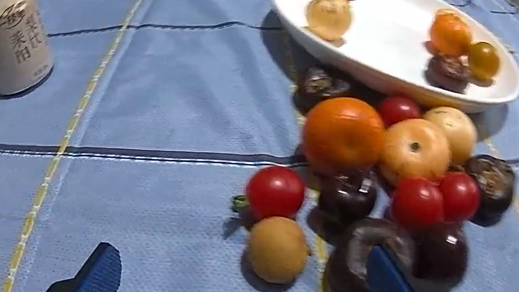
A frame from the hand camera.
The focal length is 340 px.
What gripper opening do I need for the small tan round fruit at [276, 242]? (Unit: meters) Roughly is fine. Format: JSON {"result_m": 0.03}
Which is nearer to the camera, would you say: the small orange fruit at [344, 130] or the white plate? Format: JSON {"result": "small orange fruit"}
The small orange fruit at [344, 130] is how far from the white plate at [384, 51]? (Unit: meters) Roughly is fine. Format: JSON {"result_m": 0.16}
